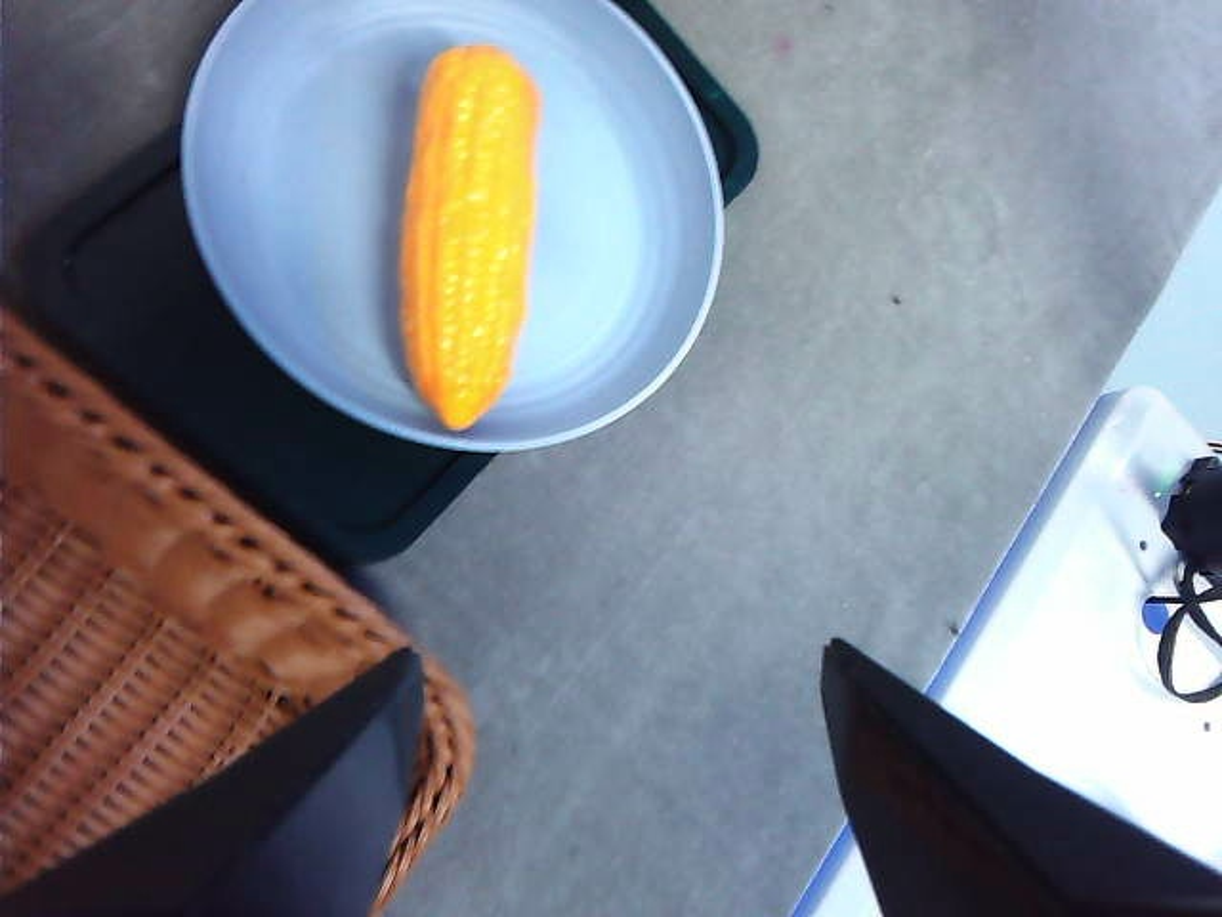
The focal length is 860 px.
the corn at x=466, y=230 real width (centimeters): 4.6
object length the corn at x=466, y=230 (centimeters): 14.4
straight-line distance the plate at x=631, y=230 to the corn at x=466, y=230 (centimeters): 9.2
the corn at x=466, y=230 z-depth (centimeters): 30.5
